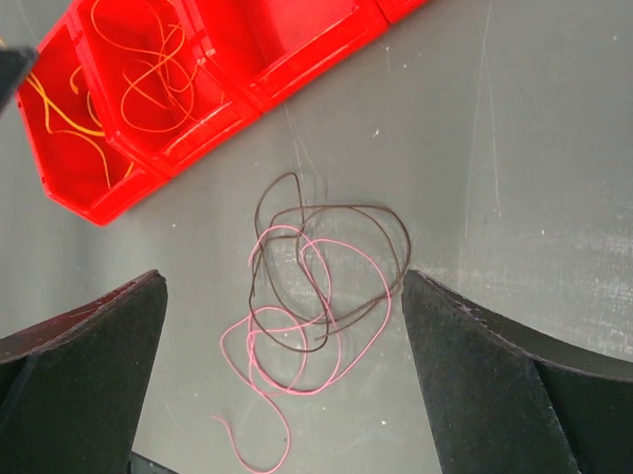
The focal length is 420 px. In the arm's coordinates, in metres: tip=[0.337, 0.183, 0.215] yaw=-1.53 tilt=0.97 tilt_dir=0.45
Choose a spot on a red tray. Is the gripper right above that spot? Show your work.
Red tray: pixel (269, 26)
Where the gripper would land: (415, 248)
Offset right in the picture ≈ -0.128 m
Offset up in the picture ≈ 0.194 m
Picture right, in the arm's axes = (cos(yaw), sin(yaw)) = (cos(-1.53), sin(-1.53)) = (0.041, -0.999)
Picture up, in the arm's axes = (-sin(yaw), cos(yaw)) = (0.999, 0.041)
Move = offset right * picture right + offset up * picture up = -0.128 * (0.041, -0.999) + 0.194 * (0.999, 0.041) = (0.189, 0.136) m
New position = tip + move = (0.337, 0.183) + (0.189, 0.136) = (0.526, 0.319) m
Length of the move = sqrt(0.189^2 + 0.136^2) = 0.233 m
Lined up (within 0.02 m)? 0.233 >= 0.02, so no
